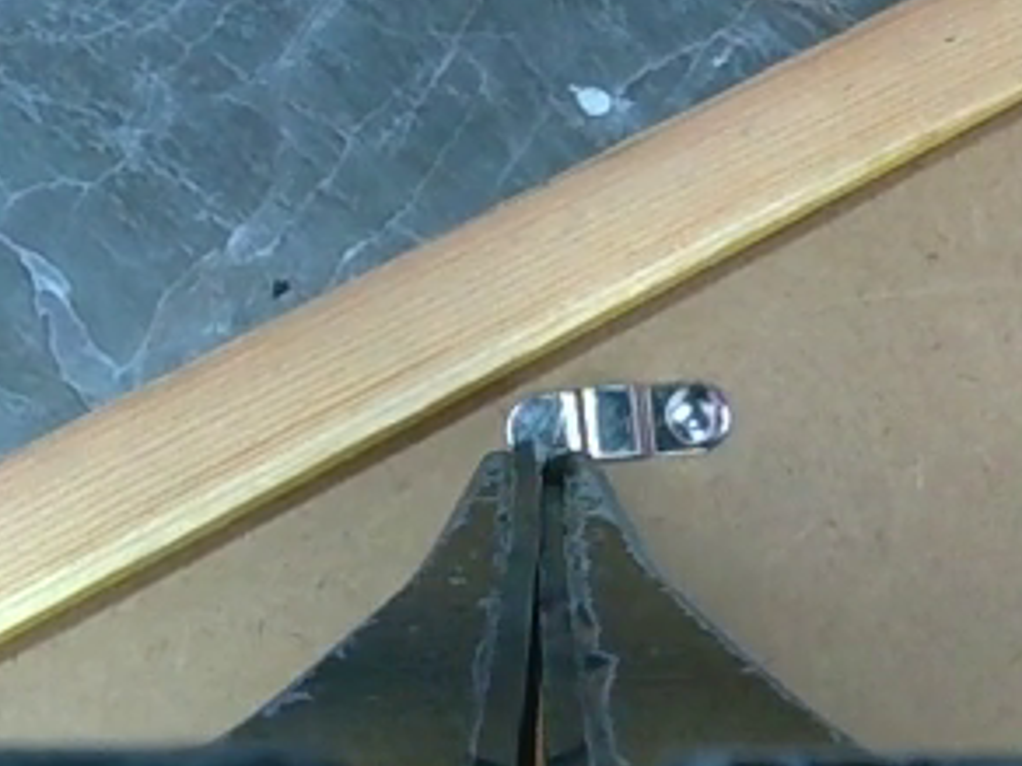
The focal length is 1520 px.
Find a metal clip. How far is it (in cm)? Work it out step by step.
Location: (652, 428)
Edge pixels: (508, 428), (728, 417)
Apparent size = √((728 − 508)² + (428 − 417)²) = 220 px
True size ≈ 2.3 cm
Depth = focal length × true size / apparent size = 1520 × 2.3 / 220 = 15.9 cm
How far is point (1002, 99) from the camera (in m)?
0.164
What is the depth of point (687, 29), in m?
0.181
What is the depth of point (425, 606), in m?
0.101
